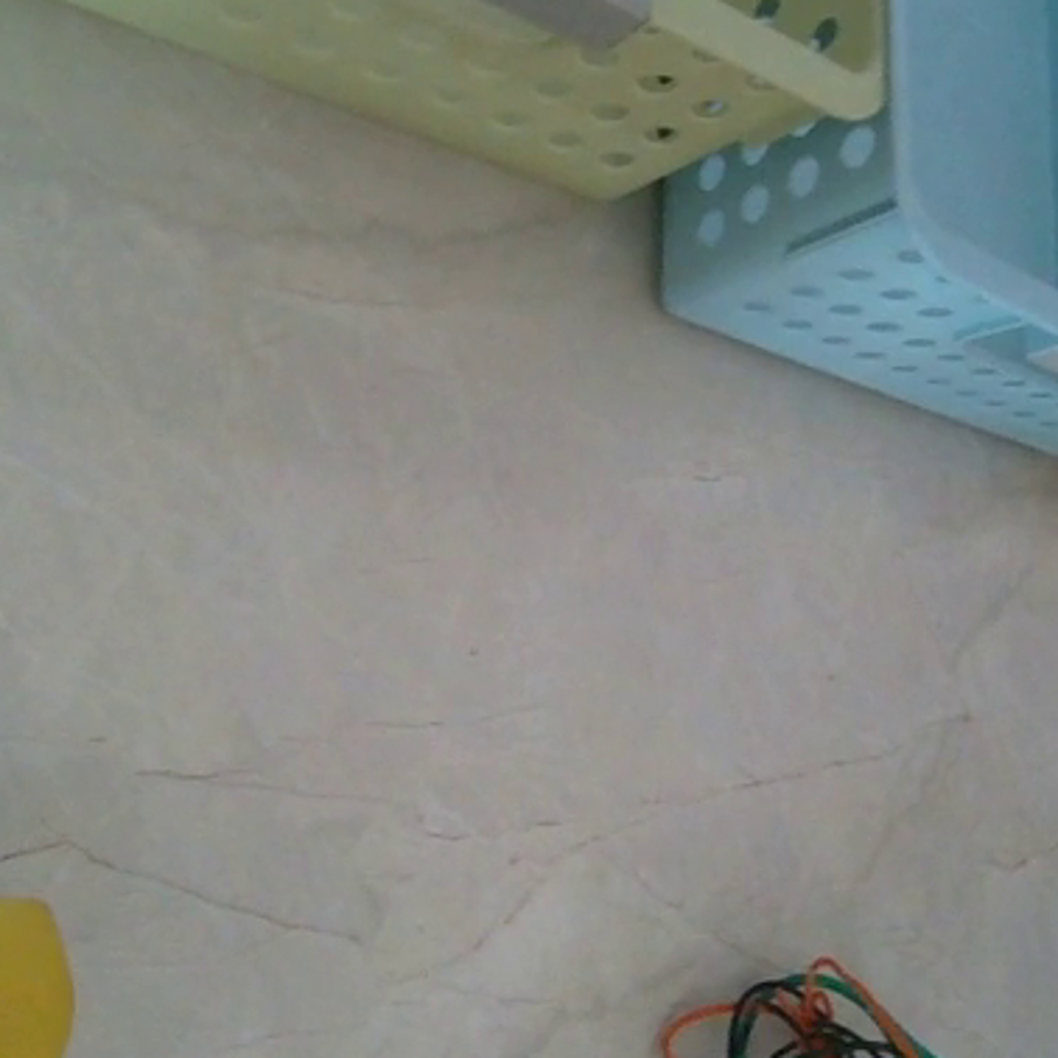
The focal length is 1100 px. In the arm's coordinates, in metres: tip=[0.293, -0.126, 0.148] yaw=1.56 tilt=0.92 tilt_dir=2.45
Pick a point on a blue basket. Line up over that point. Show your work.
Blue basket: at (1048, 253)
Spot straight below the gripper: (128, 863)
Error right in the image ≈ 0.301 m
Error up in the image ≈ 0.201 m
Image right, in the arm's axes = (cos(yaw), sin(yaw)) = (cos(1.56), sin(1.56)) = (0.011, 1.000)
Image up, in the arm's axes = (-sin(yaw), cos(yaw)) = (-1.000, 0.011)
Move = error right · image right + error up · image up = 0.301 · (0.011, 1.000) + 0.201 · (-1.000, 0.011) = (-0.198, 0.303) m
Target = tip + move = (0.293, -0.126) + (-0.198, 0.303) = (0.095, 0.177) m
Length of the move = √((-0.198)² + 0.303²) = 0.362 m
Lined up before moving (within 0.02 m)? 0.362 ≥ 0.02, so no
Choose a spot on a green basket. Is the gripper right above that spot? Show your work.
Green basket: at (463, 4)
Spot straight below the gripper: (128, 863)
Error right in the image ≈ 0.024 m
Error up in the image ≈ 0.145 m
Image right, in the arm's axes = (cos(yaw), sin(yaw)) = (cos(1.56), sin(1.56)) = (0.011, 1.000)
Image up, in the arm's axes = (-sin(yaw), cos(yaw)) = (-1.000, 0.011)
Move = error right · image right + error up · image up = 0.024 · (0.011, 1.000) + 0.145 · (-1.000, 0.011) = (-0.145, 0.026) m
Target = tip + move = (0.293, -0.126) + (-0.145, 0.026) = (0.148, -0.100) m
Length of the move = √((-0.145)² + 0.026²) = 0.147 m
Lined up (within 0.02 m)? 0.147 ≥ 0.02, so no
